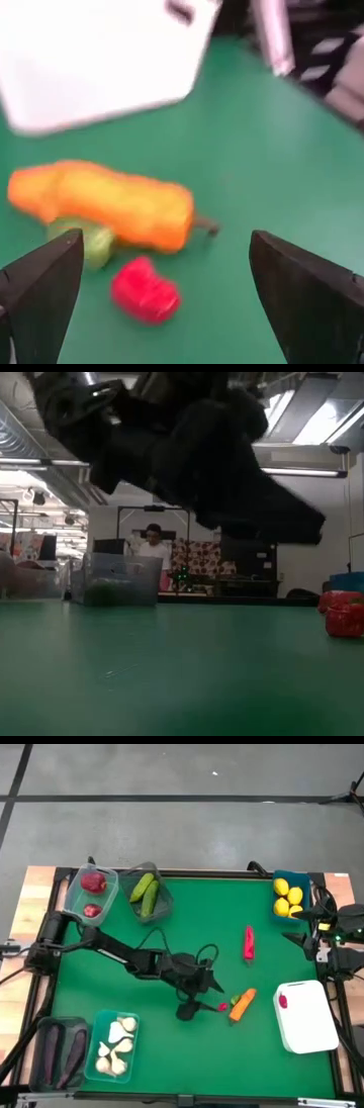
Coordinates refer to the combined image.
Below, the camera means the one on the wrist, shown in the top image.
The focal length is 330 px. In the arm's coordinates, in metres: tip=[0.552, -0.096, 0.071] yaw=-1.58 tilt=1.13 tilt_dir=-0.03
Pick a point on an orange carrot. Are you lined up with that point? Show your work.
Orange carrot: pixel (102, 203)
Going straight down, the gripper lands at: (155, 325)
Offset right in the image ≈ -0.030 m
Offset up in the image ≈ 0.061 m
Image right, in the arm's axes = (cos(yaw), sin(yaw)) = (cos(-1.58), sin(-1.58)) = (-0.009, -1.000)
Image up, in the arm's axes = (-sin(yaw), cos(yaw)) = (1.000, -0.009)
Move = offset right * image right + offset up * image up = -0.030 * (-0.009, -1.000) + 0.061 * (1.000, -0.009) = (0.061, 0.029) m
Goal = tip + move = (0.552, -0.096) + (0.061, 0.029) = (0.613, -0.067) m
Distance to move = sqrt(0.061^2 + 0.029^2) = 0.068 m
Lined up (within 0.02 m)? 0.068 >= 0.02, so no
